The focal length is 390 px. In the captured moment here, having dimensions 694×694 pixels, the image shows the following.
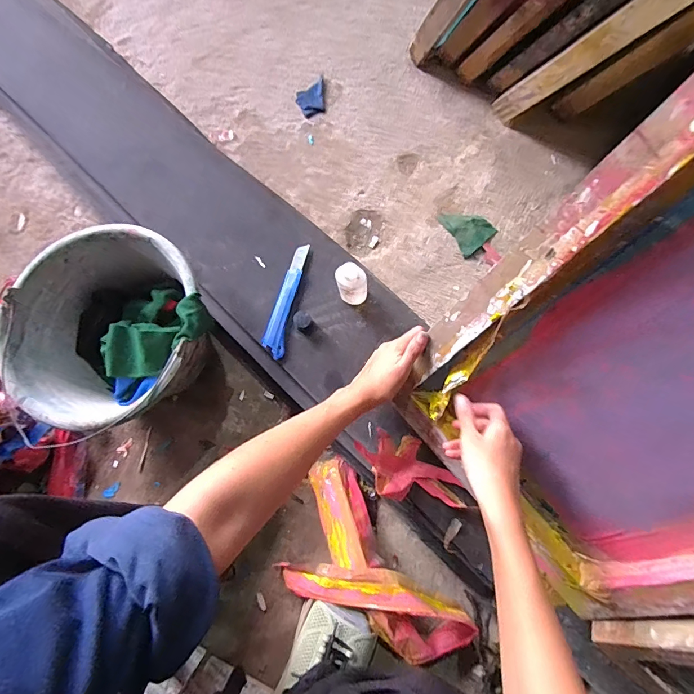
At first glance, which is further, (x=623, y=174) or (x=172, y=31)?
(x=172, y=31)

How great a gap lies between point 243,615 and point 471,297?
0.517m

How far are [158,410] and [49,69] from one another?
63.6 cm

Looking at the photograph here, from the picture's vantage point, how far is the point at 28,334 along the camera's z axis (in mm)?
498

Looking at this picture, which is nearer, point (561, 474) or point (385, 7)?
point (561, 474)

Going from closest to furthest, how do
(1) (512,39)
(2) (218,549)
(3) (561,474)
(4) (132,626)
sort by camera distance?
(4) (132,626) < (2) (218,549) < (3) (561,474) < (1) (512,39)

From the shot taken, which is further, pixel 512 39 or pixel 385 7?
pixel 385 7

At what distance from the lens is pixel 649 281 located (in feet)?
1.055

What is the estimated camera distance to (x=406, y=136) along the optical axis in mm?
703

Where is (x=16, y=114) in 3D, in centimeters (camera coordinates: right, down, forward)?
(-57.4, -40.5, 68.1)

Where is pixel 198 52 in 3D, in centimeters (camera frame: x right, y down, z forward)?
(-27.9, -55.4, 73.7)

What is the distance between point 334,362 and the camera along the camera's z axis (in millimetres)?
555

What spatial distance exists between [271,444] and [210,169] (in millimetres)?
480

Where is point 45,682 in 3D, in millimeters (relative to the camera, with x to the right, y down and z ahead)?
(-125, 139, 162)

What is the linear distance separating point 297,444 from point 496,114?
0.687m

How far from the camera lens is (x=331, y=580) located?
0.504m

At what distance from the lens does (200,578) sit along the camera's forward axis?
229 millimetres

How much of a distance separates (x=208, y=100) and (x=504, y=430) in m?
0.754

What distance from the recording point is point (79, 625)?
0.187 metres

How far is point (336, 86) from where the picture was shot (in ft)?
2.388

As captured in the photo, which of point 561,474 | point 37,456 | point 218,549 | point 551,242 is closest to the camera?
point 218,549

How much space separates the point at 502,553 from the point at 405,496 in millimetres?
195

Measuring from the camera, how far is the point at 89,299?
1.809 feet
